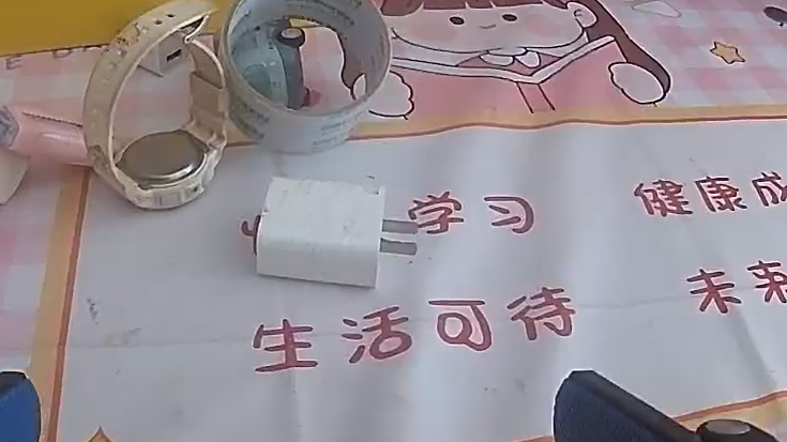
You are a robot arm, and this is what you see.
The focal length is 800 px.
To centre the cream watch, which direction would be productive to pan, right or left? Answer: Left.
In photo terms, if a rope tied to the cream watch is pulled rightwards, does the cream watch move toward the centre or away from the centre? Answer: Toward the centre.
